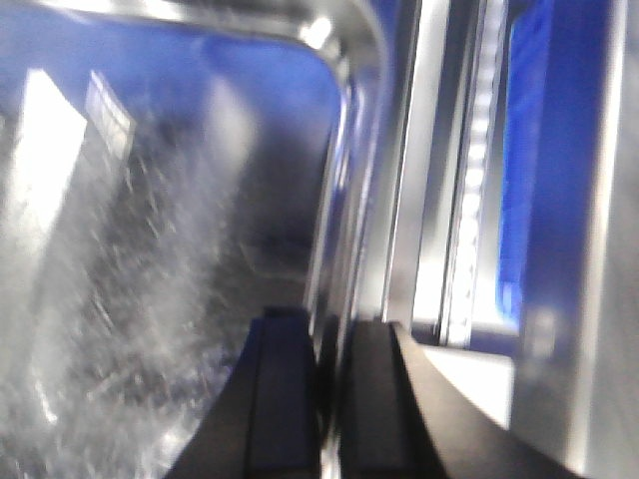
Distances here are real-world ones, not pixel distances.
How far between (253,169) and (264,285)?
0.06 meters

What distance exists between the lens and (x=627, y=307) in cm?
15.9

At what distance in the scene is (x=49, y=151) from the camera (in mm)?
242

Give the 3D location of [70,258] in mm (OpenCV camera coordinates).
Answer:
(-118, 17, 237)

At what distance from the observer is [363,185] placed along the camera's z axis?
0.22 m

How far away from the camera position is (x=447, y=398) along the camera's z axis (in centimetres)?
8.5

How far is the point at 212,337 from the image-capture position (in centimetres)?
23.5

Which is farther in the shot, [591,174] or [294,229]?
[294,229]

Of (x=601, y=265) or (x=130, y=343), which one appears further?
(x=130, y=343)

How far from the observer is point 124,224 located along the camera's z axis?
0.24m

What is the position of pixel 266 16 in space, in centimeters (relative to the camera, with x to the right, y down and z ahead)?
(-2.4, -9.5, 22.9)

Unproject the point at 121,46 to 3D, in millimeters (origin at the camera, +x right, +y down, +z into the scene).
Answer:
(-89, -80, 226)

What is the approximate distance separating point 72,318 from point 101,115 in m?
0.10

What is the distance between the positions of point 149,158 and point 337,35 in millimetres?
108

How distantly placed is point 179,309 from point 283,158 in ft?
0.29

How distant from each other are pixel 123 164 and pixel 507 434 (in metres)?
0.22

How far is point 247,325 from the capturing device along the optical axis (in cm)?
23.7

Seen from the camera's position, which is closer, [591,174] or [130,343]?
[591,174]

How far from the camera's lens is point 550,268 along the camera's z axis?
183 mm

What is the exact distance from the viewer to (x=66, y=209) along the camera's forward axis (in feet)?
0.79

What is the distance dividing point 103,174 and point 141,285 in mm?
59
